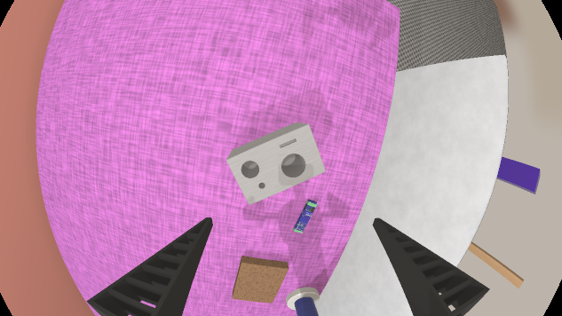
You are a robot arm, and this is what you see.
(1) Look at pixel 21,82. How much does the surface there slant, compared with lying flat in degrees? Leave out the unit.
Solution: 90
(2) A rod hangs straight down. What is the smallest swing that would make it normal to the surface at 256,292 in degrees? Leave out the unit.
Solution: 0
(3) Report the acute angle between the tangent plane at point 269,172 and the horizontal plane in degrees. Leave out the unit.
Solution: 0
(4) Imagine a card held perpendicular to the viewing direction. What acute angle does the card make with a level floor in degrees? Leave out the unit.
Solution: 15
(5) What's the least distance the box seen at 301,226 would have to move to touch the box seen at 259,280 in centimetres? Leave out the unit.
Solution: 8.8
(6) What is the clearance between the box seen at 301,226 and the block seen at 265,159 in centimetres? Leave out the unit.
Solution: 6.9
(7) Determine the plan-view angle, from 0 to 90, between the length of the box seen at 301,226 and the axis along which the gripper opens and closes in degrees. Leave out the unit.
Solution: 68
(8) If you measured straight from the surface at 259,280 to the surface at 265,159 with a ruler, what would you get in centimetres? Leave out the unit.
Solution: 28.8
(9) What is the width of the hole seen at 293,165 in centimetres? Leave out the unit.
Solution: 3.4
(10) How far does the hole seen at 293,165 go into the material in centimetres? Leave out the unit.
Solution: 6.5
